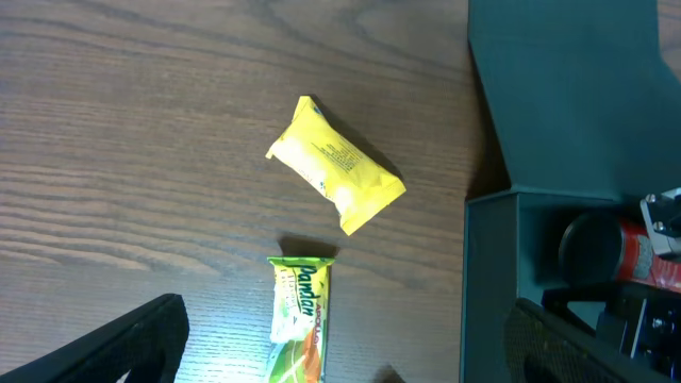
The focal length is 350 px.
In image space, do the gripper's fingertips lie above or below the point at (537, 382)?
Above.
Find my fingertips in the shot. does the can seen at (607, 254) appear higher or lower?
Higher.
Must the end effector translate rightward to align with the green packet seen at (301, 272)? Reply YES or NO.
NO.
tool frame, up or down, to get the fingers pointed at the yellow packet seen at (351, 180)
Down.
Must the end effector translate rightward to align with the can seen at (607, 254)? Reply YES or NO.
YES.
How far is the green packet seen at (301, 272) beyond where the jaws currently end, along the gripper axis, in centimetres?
About 15.0 cm.
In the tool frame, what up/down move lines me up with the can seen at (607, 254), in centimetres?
6.8 cm down.
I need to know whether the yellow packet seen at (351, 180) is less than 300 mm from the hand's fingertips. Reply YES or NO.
YES.
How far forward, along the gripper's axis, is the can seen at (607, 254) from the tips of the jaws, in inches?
About 4.7 in.
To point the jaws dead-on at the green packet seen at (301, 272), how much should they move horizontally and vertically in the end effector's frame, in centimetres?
3.3 cm to the left; 10.8 cm down.
